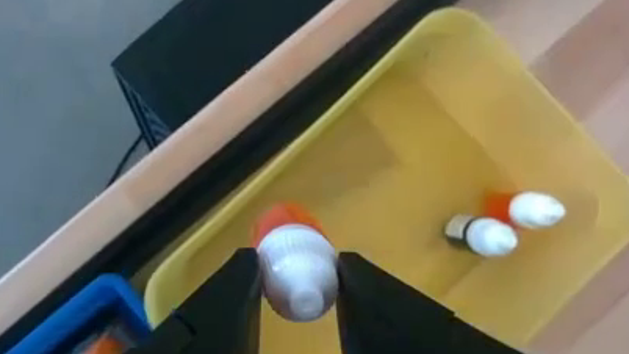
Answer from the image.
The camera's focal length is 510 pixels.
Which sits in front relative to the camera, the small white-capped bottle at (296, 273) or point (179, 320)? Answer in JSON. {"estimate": "point (179, 320)"}
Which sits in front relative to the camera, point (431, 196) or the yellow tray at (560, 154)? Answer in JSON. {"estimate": "yellow tray at (560, 154)"}
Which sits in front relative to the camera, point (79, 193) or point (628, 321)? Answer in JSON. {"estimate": "point (628, 321)"}
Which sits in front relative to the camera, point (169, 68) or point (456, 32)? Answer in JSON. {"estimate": "point (456, 32)"}
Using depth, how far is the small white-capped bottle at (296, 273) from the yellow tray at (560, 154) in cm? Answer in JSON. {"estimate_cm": 17.8}
